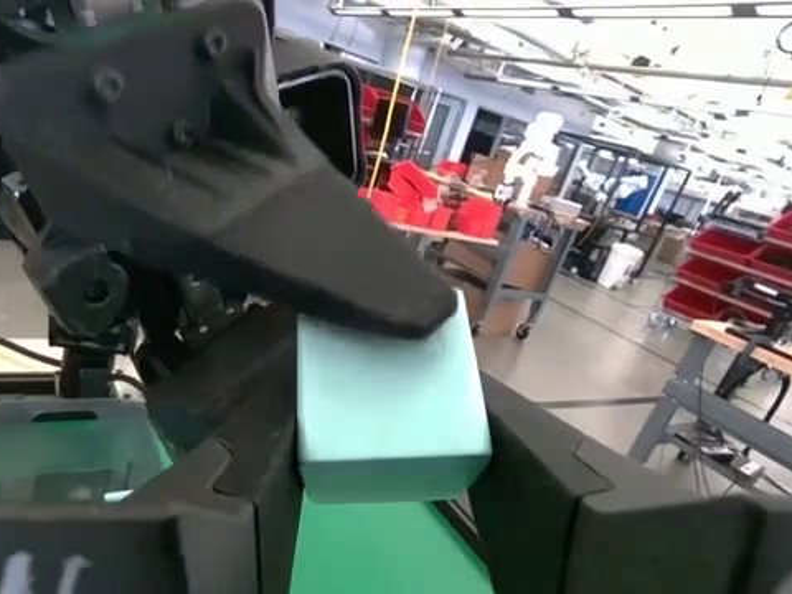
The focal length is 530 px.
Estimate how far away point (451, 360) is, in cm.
8.7
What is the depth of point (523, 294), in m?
3.86
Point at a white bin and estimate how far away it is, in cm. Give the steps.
Position in the image: (624, 256)
Endpoints: (612, 288), (629, 245)
Size in the image = √((629 - 612)² + (288 - 245)²) = 46 px
Real size ≈ 48.5 cm
Distance = focal length · real size / size in the image = 530 · 48.5 / 46 = 558.8 cm
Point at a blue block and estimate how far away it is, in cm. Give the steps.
Position in the image: (393, 436)
Endpoints: (299, 419), (480, 391)
Size in the image = √((480 - 299)² + (419 - 391)²) = 183 px
Real size ≈ 2.9 cm
Distance = focal length · real size / size in the image = 530 · 2.9 / 183 = 8.4 cm
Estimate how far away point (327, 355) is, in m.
0.09
